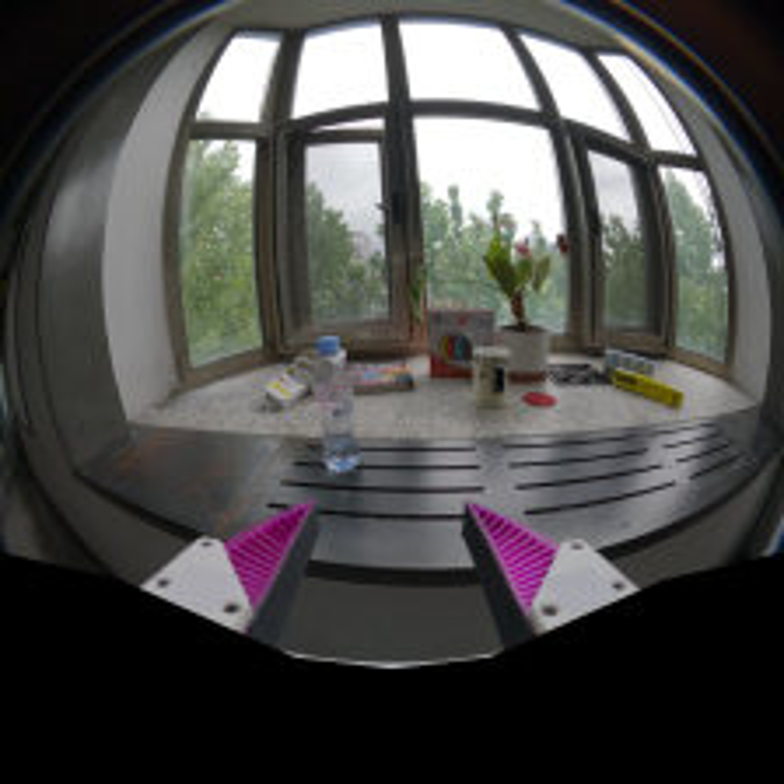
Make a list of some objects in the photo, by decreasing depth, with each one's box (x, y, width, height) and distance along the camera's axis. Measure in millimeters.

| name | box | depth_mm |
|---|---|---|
| red and white box | [427, 308, 70, 70] | 904 |
| book | [350, 364, 63, 32] | 894 |
| potted plant | [406, 214, 161, 168] | 889 |
| yellow box | [612, 368, 70, 42] | 732 |
| white cup | [472, 346, 39, 64] | 661 |
| clear plastic water bottle | [315, 336, 45, 136] | 446 |

